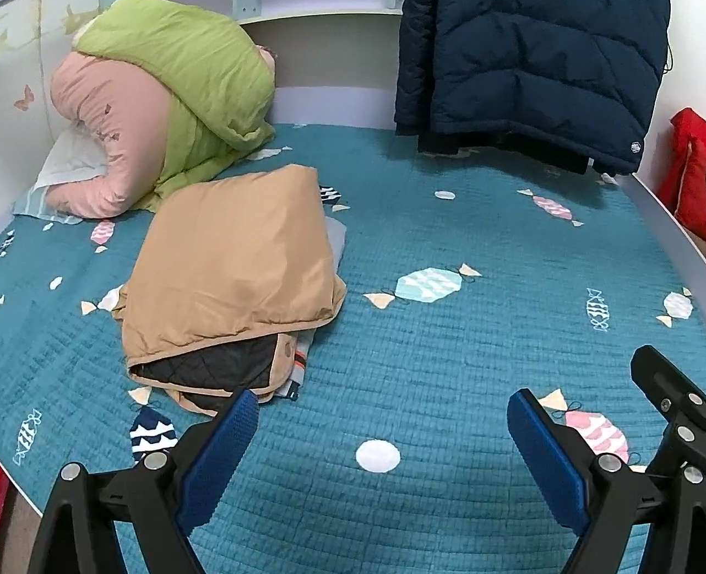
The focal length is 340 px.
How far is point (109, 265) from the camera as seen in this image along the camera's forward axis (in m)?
0.53

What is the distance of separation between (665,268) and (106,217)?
1.25 metres

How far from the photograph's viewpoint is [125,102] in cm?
51.4

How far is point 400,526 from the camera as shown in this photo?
245 millimetres

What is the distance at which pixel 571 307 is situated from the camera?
0.43 meters

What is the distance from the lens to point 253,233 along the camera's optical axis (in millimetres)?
365

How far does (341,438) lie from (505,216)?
1.711 ft

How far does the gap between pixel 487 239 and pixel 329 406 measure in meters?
0.40

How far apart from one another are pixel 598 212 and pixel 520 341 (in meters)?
0.50

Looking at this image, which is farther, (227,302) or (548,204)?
(548,204)

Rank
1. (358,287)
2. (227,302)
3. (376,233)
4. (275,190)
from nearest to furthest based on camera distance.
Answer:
1. (227,302)
2. (275,190)
3. (358,287)
4. (376,233)

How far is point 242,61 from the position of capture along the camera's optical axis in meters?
0.66

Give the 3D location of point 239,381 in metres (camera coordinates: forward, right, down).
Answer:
(0.300, -0.109, 0.088)

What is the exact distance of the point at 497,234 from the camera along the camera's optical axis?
56.8cm

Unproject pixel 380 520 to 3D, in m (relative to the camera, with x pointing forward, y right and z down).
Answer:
(0.250, 0.020, 0.209)

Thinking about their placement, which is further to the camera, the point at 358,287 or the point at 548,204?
the point at 548,204

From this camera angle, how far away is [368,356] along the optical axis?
0.39 meters
